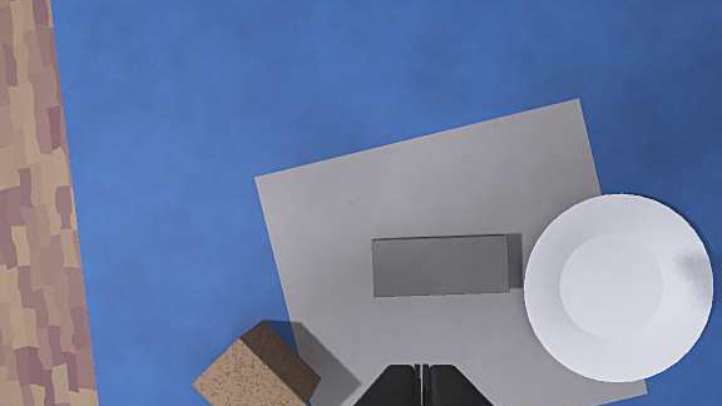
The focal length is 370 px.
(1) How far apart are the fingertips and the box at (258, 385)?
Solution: Around 0.243 m
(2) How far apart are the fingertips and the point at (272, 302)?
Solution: Around 0.278 m
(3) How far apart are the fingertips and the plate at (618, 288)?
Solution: Around 0.311 m
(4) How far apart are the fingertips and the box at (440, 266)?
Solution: Around 0.223 m
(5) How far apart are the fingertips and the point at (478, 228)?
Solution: Around 0.254 m
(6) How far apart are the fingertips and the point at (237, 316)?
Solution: Around 0.296 m
